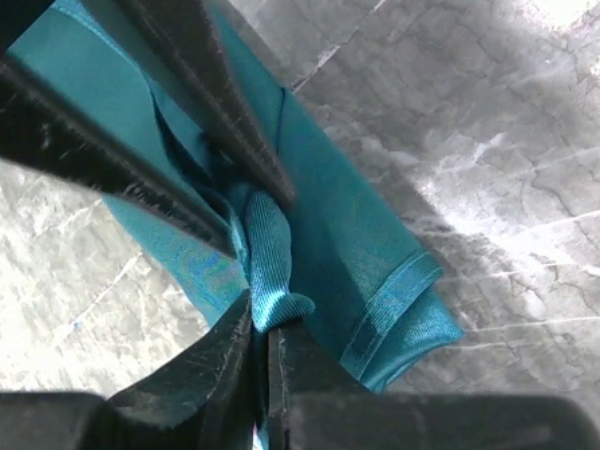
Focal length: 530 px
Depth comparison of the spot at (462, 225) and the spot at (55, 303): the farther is the spot at (55, 303).
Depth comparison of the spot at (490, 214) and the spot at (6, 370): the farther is the spot at (6, 370).
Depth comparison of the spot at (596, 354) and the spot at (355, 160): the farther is the spot at (355, 160).
